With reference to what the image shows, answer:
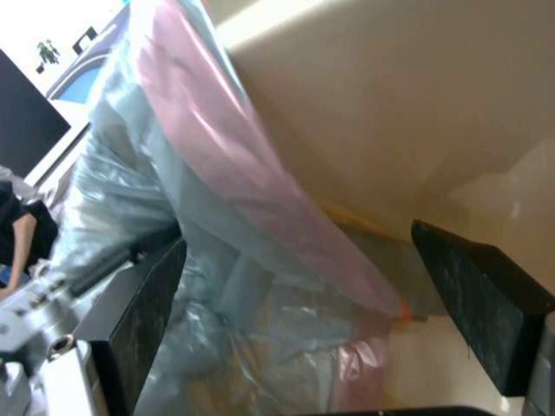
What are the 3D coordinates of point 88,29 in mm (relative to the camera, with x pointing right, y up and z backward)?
(-2822, 2011, -4162)

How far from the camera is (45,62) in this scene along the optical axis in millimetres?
4094

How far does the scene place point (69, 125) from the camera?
4.483m

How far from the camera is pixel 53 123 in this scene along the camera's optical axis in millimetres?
4322

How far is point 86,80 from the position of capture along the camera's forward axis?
4.116 metres

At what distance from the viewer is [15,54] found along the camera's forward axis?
3967 millimetres

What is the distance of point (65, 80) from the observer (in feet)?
13.464

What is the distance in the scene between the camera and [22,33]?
3930 mm

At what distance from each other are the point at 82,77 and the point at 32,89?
825 millimetres

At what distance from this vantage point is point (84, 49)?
13.275ft

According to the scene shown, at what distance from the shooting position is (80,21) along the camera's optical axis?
4108mm

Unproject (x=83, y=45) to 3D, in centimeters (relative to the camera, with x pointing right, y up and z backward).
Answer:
(-288.6, 182.2, -414.2)

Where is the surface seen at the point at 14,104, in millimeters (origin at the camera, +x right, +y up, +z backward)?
(-3735, 1117, -3970)
